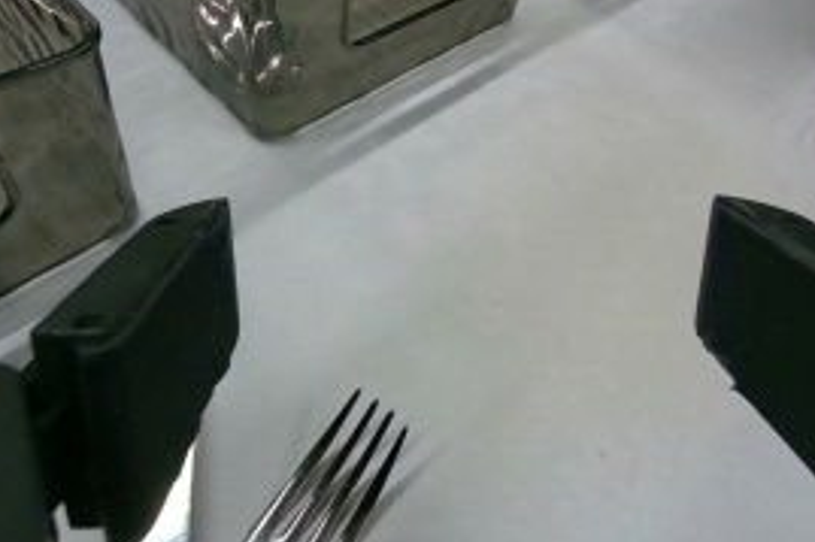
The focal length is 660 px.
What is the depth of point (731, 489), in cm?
19.1
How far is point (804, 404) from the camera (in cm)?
7.9
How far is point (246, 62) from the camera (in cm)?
22.3
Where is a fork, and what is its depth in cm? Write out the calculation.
Location: (316, 501)
Edge pixels: (299, 470), (364, 518)
Apparent size = sqrt((364 - 299)**2 + (518 - 470)**2) = 81 px
Real size ~ 2.2 cm
Depth = focal length * real size / apparent size = 660 * 2.2 / 81 = 17.9 cm
